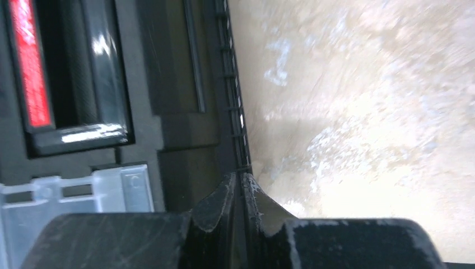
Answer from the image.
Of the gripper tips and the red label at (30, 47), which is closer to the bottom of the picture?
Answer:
The gripper tips
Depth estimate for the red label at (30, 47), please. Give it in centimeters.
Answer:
14.7cm
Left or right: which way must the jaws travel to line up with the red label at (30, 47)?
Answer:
Left
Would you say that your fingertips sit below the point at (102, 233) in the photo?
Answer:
No
